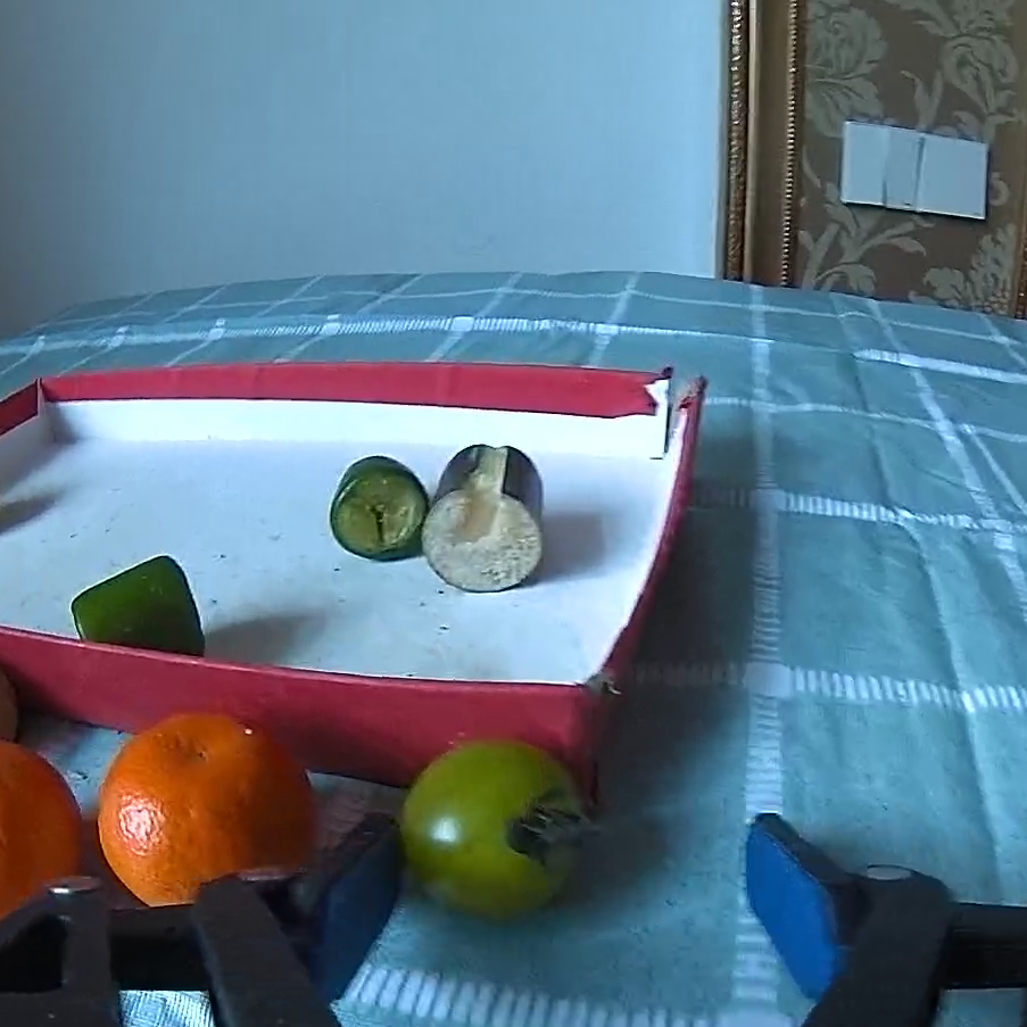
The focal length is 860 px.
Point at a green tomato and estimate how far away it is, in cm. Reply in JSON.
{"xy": [490, 822], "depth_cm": 14.1}
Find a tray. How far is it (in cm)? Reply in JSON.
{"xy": [238, 473], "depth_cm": 31.9}
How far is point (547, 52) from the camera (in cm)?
73.1
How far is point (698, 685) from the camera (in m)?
0.217
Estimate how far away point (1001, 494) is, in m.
0.312
